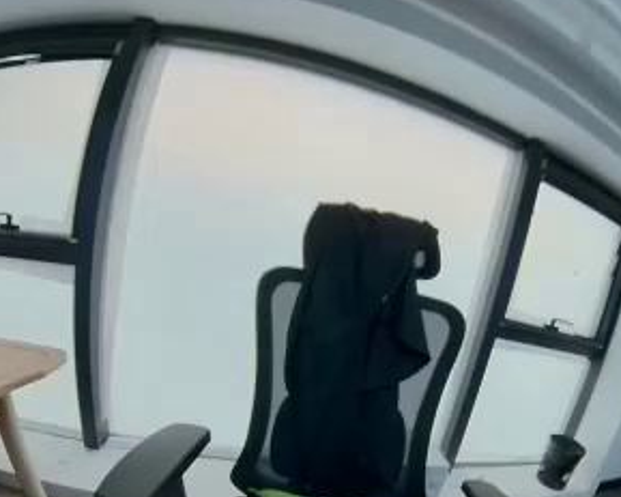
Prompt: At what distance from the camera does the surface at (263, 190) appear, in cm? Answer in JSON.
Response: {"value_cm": 131.4}

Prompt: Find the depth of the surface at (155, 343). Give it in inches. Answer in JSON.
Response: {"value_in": 50.3}

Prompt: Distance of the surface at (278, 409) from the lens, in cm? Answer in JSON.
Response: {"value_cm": 68.4}

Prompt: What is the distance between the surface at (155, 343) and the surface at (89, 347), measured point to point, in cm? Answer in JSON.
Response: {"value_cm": 26.4}

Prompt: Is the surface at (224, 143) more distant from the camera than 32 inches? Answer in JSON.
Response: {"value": true}

